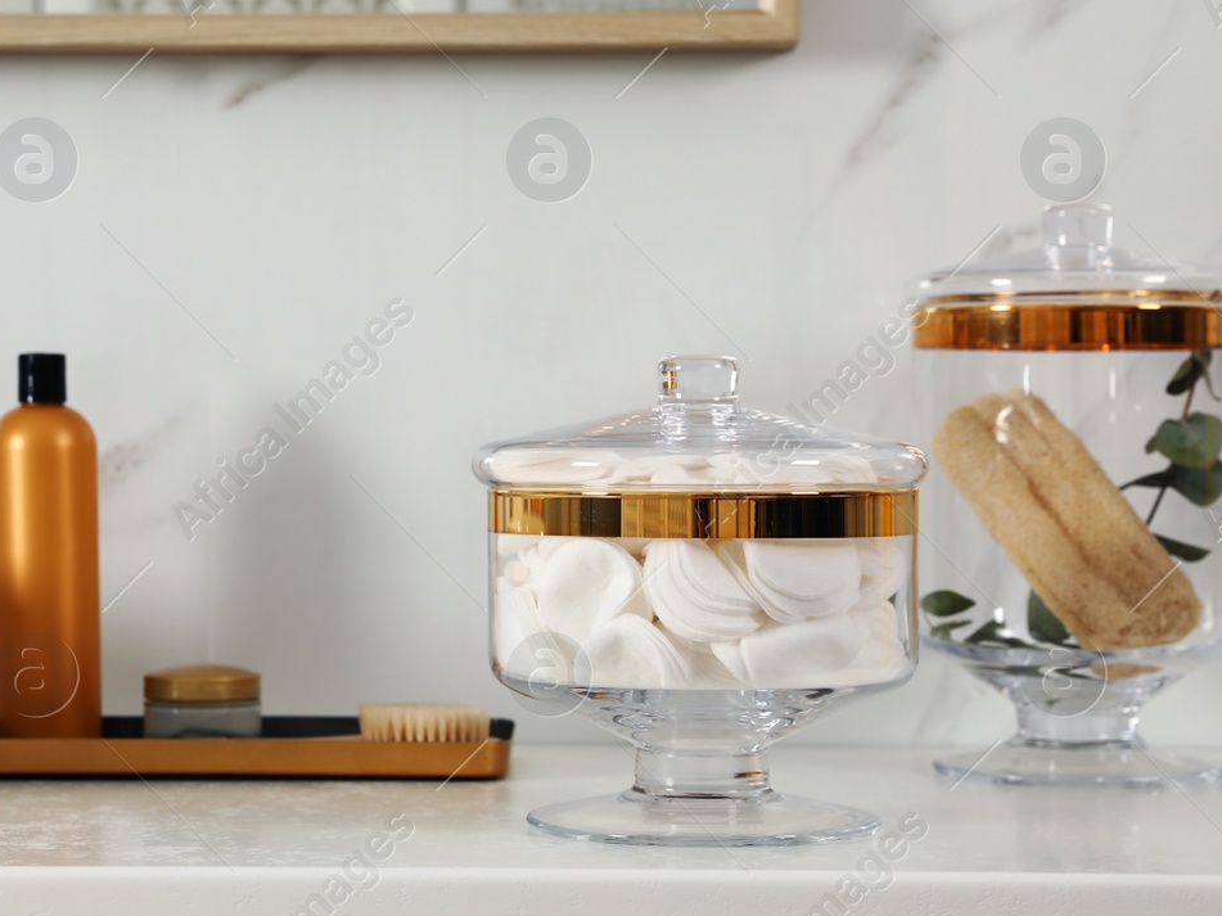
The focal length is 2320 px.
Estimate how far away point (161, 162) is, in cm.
127.9
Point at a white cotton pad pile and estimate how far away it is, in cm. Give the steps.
Position in the image: (699, 610)
Opposite edges: (494, 610), (896, 616)
Apparent size = sqrt((896 - 494)**2 + (616 - 610)**2) = 402 px
Physical size ~ 16.7 cm
Depth = focal length * physical size / apparent size = 2320 * 16.7 / 402 = 96.4 cm
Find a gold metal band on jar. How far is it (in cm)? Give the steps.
Position in the image: (707, 514)
Opposite edges: (494, 514), (912, 514)
Apparent size = 912 - 494 = 418 px
Physical size ~ 17.4 cm
Depth = focal length * physical size / apparent size = 2320 * 17.4 / 418 = 96.6 cm
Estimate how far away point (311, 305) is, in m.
1.274
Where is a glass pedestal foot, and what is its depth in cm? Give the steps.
Position in the image: (703, 819)
Opposite edges: (530, 819), (875, 822)
Apparent size = sqrt((875 - 530)**2 + (822 - 819)**2) = 345 px
Physical size ~ 14.7 cm
Depth = focal length * physical size / apparent size = 2320 * 14.7 / 345 = 98.9 cm
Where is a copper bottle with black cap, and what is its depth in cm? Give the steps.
Position in the image: (45, 562)
Opposite edges: (41, 352), (49, 734)
Apparent size = sqrt((49 - 41)**2 + (734 - 352)**2) = 382 px
Physical size ~ 19.2 cm
Depth = focal length * physical size / apparent size = 2320 * 19.2 / 382 = 116.6 cm
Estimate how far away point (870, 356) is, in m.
1.261
